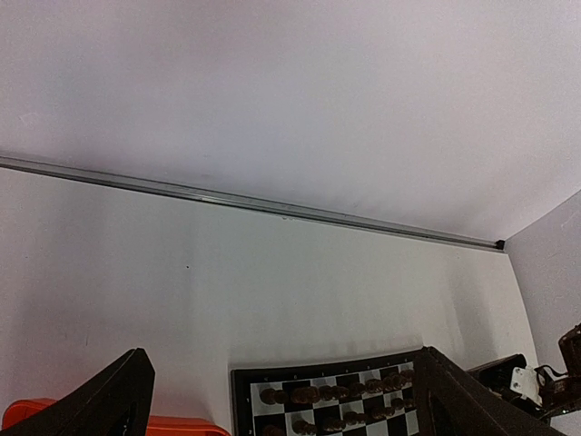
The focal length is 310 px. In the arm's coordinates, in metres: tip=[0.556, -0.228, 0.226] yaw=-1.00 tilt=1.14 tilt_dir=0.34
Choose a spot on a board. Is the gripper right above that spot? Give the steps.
Board: at (252, 415)
Spot straight below the gripper: (181, 391)
Gap right in the image ~ 0.066 m
Gap up in the image ~ -0.017 m
Image right, in the arm's axes = (cos(yaw), sin(yaw)) = (cos(-1.00), sin(-1.00)) = (0.540, -0.841)
Image up, in the arm's axes = (-sin(yaw), cos(yaw)) = (0.841, 0.540)
Move = gap right * image right + gap up * image up = 0.066 * (0.540, -0.841) + (-0.017) * (0.841, 0.540) = (0.021, -0.065) m
Goal = tip + move = (0.556, -0.228) + (0.021, -0.065) = (0.577, -0.293) m
Distance to move = sqrt(0.021**2 + (-0.065)**2) = 0.068 m
Lined up (within 0.02 m)? 0.068 >= 0.02, so no
